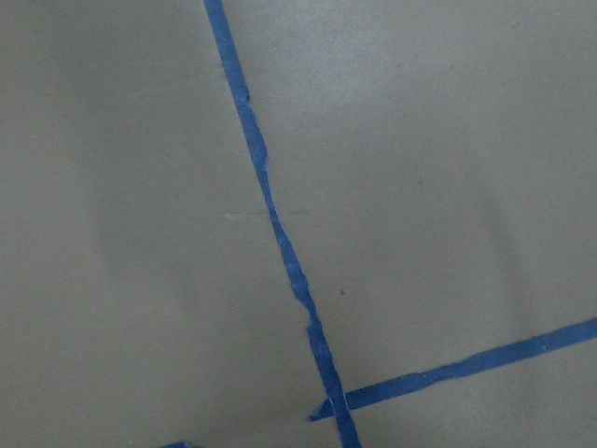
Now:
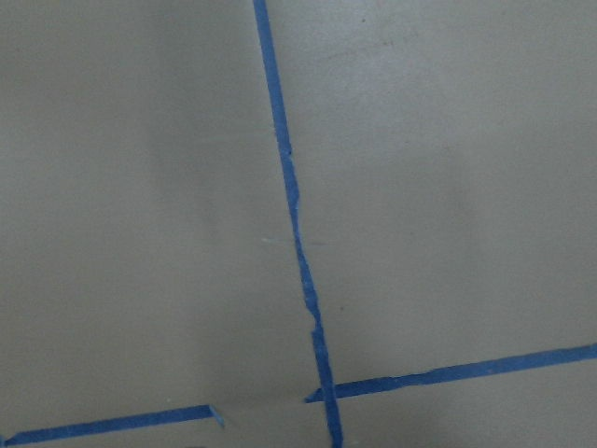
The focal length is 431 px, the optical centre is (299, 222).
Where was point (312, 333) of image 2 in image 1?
[308, 330]
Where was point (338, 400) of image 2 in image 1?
[352, 413]
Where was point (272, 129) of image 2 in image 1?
[221, 70]
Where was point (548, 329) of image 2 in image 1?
out of view
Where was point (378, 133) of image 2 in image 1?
[359, 56]
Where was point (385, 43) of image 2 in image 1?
out of view
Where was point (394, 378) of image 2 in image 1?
[421, 374]
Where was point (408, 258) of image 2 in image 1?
[419, 214]
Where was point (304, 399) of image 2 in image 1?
[308, 417]
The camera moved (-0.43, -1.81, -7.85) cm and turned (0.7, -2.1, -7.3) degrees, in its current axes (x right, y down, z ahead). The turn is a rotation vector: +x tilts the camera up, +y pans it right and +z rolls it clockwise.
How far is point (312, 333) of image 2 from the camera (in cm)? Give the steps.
Same point in image 1: (308, 330)
Lens distortion: small
With the camera's turn undone = (308, 330) rotated by (-0.7, 2.1, 7.3) degrees = (310, 337)
Shift in y = 337 - 333 = 4 px, too small to triangulate
Depth by eye ≈ 31.9 cm
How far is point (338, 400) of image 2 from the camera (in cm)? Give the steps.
Same point in image 1: (352, 413)
Lens distortion: small
With the camera's turn undone = (352, 413) rotated by (-0.7, 2.1, 7.3) degrees = (343, 426)
Shift in y = 426 - 400 = 26 px
Pixels from centre = 426 - 222 = 204 px
Depth = (focal length × move down - pixels from centre × move ahead) / shift = (431 × (-1.81) - 204 × (-7.85)) / 26 = (-780.11 - (-1601.4)) / 26 = 821.29 / 26 = 31.6 cm
